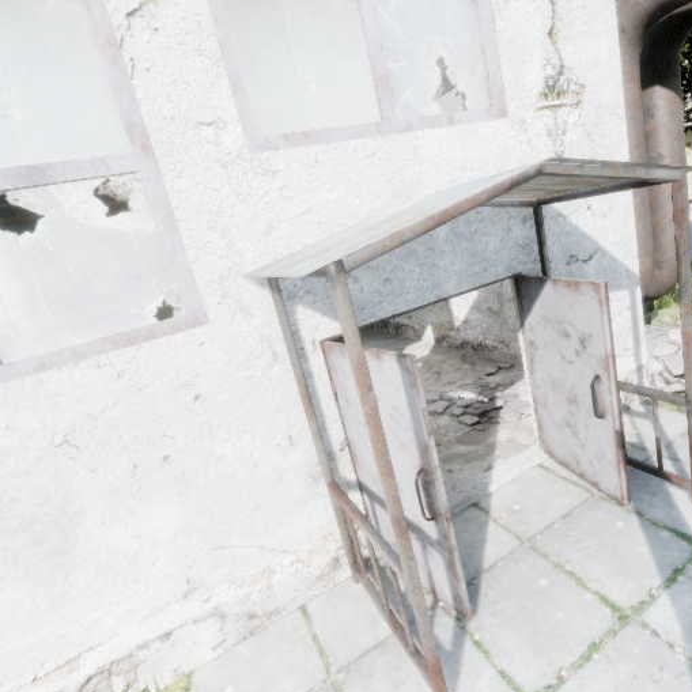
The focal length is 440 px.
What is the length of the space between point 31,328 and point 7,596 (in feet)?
60.8

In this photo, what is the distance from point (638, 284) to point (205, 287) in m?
5.28

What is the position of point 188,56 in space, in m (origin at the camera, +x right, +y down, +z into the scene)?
(-1.11, -2.07, 3.11)

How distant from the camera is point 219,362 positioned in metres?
3.52

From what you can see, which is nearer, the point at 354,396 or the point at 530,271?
the point at 354,396

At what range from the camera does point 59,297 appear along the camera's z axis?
18.7 meters

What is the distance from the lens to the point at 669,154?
6.00 m

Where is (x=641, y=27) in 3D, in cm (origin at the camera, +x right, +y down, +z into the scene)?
(376, -406, 506)

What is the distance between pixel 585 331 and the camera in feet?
12.4

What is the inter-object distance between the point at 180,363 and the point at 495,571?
321 centimetres

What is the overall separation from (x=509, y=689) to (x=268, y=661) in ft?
6.17

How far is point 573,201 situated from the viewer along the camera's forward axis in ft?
15.5

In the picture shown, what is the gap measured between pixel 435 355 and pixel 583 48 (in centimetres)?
614

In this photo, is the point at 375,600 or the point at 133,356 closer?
the point at 133,356

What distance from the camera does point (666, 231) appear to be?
634 centimetres

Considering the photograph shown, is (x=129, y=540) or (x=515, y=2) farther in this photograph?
(x=515, y=2)

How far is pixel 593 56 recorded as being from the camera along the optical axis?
454 cm

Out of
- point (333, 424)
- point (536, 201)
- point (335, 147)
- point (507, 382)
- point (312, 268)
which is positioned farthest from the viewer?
point (507, 382)

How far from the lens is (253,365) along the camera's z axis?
363 cm

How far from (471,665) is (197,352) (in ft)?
9.96

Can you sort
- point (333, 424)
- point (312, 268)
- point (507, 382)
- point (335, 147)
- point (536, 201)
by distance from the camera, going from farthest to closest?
point (507, 382)
point (536, 201)
point (333, 424)
point (335, 147)
point (312, 268)

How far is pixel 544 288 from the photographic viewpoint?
4174mm

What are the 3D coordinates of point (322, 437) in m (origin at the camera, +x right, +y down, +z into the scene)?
(-0.19, 0.80, 3.96)
